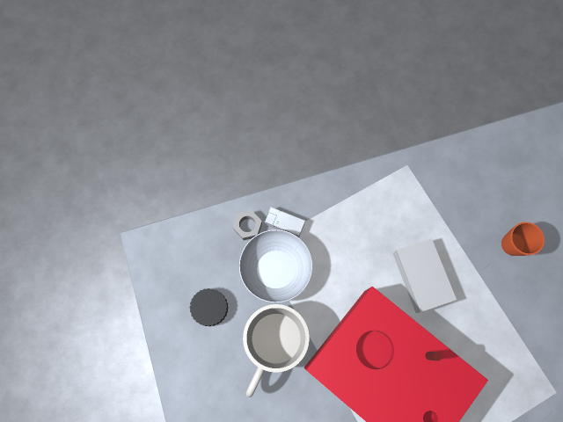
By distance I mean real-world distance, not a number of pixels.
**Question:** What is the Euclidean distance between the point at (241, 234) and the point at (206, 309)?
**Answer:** 0.120 metres

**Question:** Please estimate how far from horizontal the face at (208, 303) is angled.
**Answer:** 0 deg

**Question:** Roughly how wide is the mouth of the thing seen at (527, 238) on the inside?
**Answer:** 0.044 metres

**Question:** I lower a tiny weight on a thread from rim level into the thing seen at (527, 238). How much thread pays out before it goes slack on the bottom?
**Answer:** 0.046 metres

